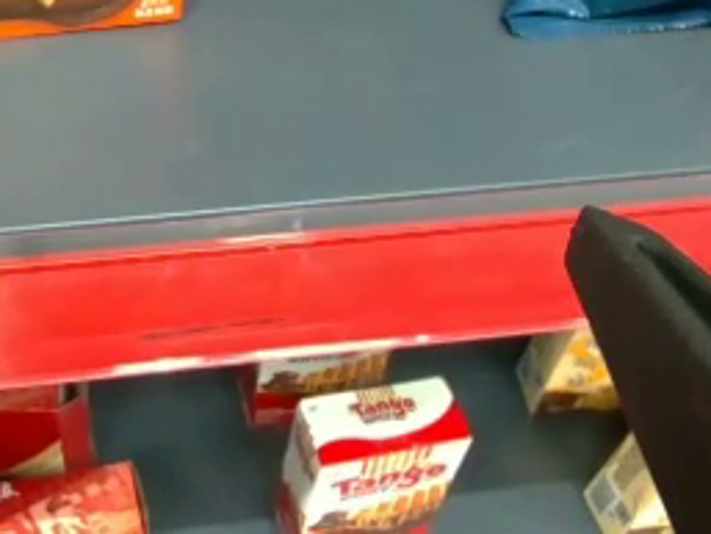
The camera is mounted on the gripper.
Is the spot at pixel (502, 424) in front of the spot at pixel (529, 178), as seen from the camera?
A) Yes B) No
B
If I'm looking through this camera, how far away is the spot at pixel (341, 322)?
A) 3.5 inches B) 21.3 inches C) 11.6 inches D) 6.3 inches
C
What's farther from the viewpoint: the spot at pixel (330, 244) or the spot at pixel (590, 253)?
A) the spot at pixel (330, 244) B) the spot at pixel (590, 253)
A
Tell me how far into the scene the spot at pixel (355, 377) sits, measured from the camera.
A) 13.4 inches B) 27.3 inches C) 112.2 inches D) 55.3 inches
B
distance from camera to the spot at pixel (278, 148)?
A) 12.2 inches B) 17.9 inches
A
